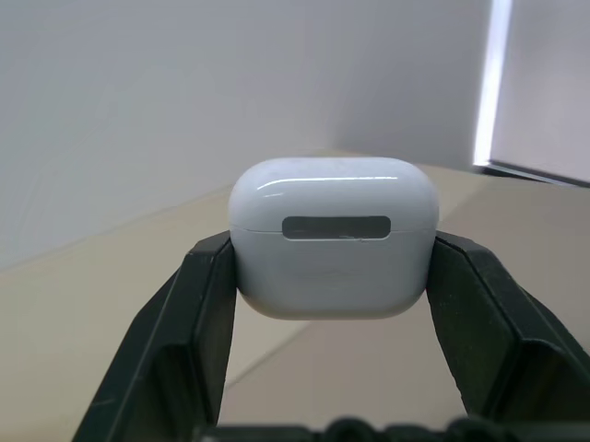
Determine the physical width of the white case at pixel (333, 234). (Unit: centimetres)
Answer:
4.8cm
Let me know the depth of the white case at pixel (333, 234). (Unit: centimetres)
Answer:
8.3cm
